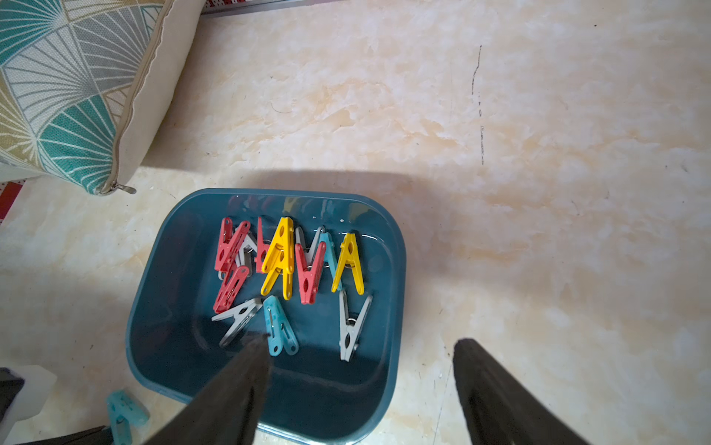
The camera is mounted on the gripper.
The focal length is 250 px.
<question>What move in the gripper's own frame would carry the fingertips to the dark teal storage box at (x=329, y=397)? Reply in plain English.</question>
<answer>Estimate: 2.4 centimetres left, 13.4 centimetres down and 6.4 centimetres forward.</answer>
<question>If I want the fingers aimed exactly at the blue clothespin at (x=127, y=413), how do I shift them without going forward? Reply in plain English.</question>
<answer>Slide 24.6 centimetres left and 20.2 centimetres down.</answer>
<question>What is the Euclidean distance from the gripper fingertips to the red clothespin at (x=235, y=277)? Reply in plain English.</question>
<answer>Something like 21.2 centimetres.</answer>
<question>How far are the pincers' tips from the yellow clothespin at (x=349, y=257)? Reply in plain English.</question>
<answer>Looks like 14.7 centimetres.</answer>
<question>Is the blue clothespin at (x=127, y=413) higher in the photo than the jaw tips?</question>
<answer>No.</answer>
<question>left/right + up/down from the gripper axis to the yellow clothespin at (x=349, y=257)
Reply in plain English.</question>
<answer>To center the yellow clothespin at (x=349, y=257) on the tool axis, the gripper moves 0.8 centimetres left and 5.0 centimetres down.</answer>
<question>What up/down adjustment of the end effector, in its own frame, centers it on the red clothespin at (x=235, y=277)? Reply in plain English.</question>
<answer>The up/down move of the end effector in its own frame that lines it up with the red clothespin at (x=235, y=277) is 8.1 centimetres down.</answer>
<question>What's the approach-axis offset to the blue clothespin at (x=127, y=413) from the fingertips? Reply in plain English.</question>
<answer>About 8.6 centimetres, forward only.</answer>
